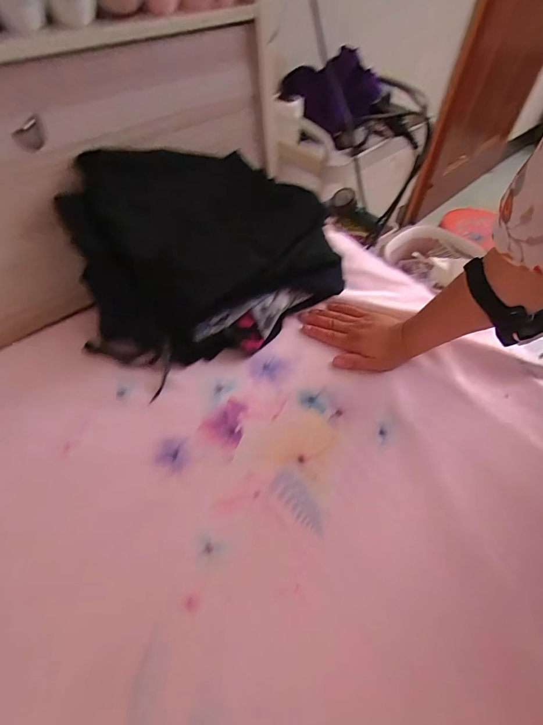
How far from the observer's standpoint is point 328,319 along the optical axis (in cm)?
58.1

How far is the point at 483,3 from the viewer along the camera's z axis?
1209 mm

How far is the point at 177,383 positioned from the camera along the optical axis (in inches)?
19.41

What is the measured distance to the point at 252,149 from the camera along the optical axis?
27.18 inches

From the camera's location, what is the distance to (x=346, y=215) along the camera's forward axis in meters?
1.080

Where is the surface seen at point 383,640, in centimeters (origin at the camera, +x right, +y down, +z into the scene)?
(10.4, 25.8, 34.5)

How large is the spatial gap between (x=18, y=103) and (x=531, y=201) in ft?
1.748

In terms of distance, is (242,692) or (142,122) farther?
(142,122)

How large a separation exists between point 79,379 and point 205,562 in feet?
0.928

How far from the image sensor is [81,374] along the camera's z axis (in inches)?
19.53

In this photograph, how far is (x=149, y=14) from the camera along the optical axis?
45.8cm

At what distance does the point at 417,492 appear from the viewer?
43.7 cm

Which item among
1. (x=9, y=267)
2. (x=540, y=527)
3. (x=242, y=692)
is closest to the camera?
(x=242, y=692)

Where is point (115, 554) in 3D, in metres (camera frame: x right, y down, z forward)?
(-0.165, 0.204, 0.395)

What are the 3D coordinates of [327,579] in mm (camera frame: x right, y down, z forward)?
(56, 219, 378)

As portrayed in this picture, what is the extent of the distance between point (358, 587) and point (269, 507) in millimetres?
118

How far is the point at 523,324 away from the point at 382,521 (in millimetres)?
276

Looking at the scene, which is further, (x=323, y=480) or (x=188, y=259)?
(x=188, y=259)

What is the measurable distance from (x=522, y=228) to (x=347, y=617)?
382 mm

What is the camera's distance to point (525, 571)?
386 mm

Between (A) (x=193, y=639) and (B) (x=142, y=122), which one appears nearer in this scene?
(A) (x=193, y=639)

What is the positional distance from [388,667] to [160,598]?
0.218 metres

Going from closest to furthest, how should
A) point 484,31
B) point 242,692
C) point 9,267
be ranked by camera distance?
1. point 242,692
2. point 9,267
3. point 484,31
